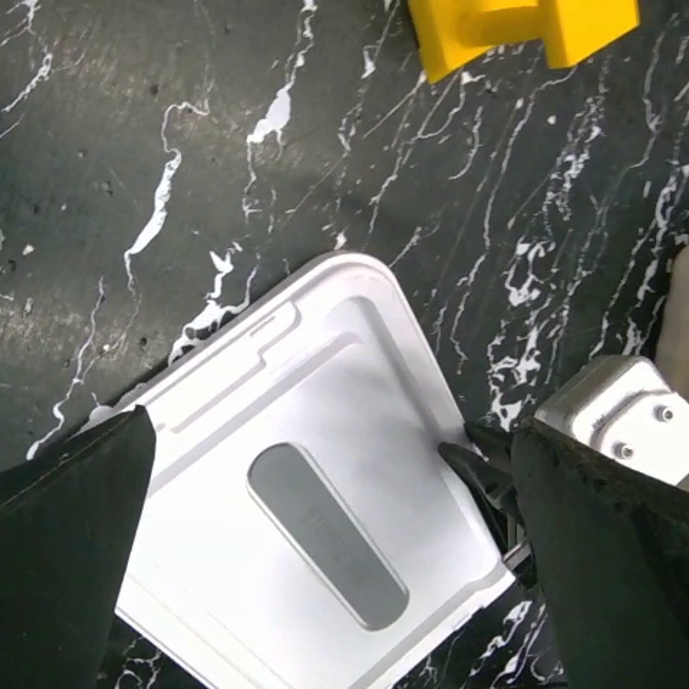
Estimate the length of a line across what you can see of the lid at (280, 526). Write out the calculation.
Physical size ≈ 21.2 cm
Edges: (141, 632), (451, 397)
Apparent size = sqrt((451 - 141)^2 + (632 - 397)^2) = 389 px
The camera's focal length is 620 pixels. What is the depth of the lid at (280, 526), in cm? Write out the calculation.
Distance from the camera = focal length * physical size / apparent size = 620 * 21.2 / 389 = 33.8 cm
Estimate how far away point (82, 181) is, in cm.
25.1
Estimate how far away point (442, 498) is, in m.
0.395
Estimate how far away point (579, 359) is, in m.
0.434
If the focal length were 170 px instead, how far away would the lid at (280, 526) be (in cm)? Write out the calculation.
Distance from the camera = focal length * physical size / apparent size = 170 * 21.2 / 389 = 9.3 cm
